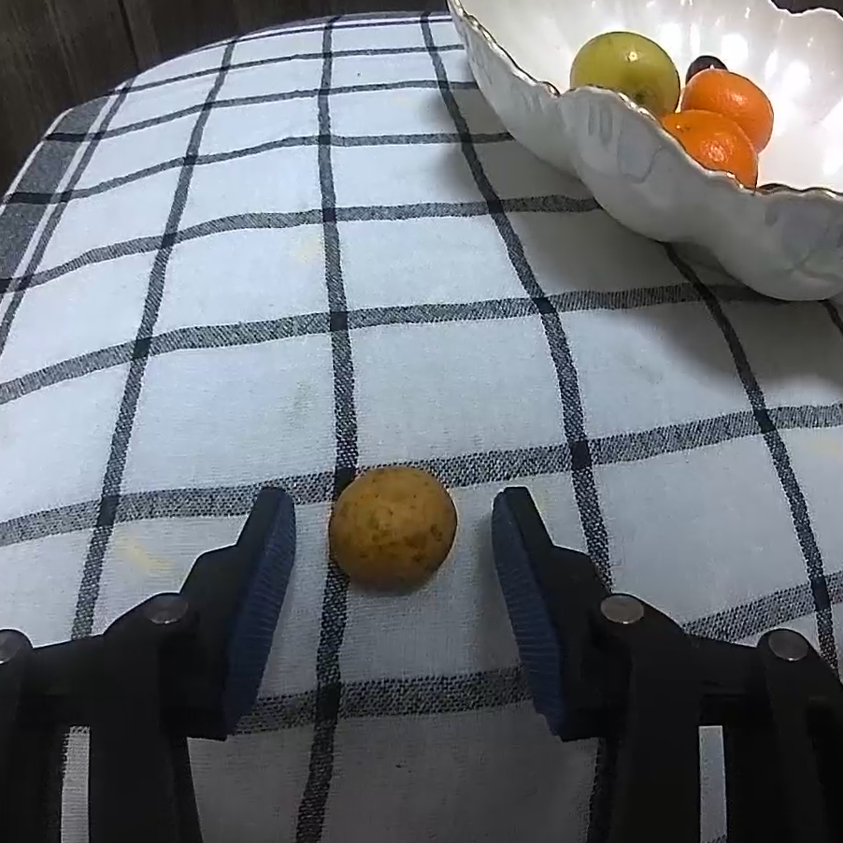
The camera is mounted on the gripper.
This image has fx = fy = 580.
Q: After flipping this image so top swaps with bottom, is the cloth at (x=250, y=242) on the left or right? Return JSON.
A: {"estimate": "left"}
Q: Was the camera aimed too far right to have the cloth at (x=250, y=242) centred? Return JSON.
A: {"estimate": "yes"}
